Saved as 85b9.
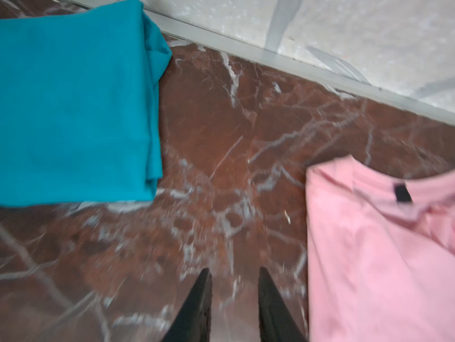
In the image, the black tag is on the right.
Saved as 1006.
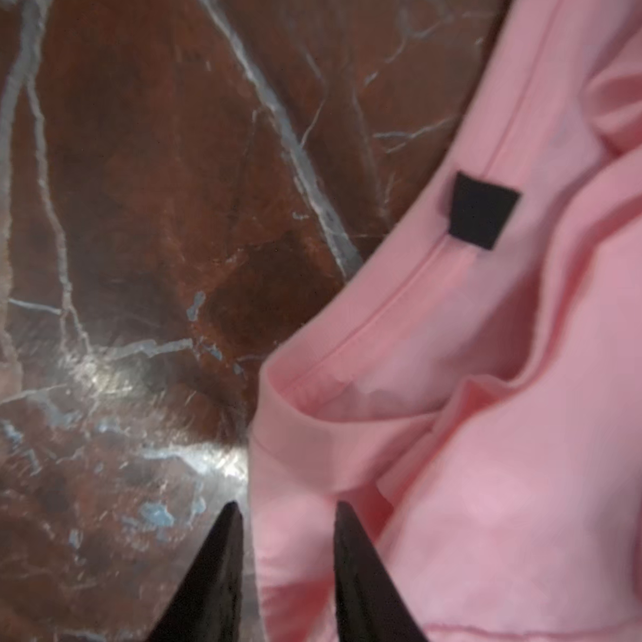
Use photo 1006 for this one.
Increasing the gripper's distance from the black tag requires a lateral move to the left.
